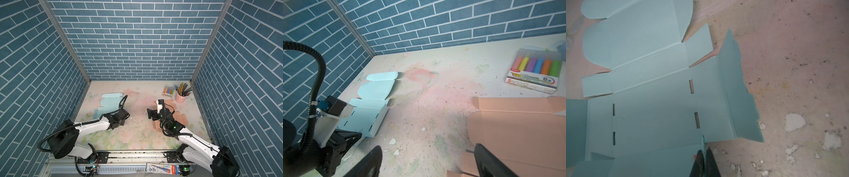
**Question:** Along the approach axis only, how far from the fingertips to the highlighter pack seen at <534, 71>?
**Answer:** 203 mm

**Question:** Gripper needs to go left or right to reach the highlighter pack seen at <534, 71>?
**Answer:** Right

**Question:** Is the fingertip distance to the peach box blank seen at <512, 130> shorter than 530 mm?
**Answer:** Yes

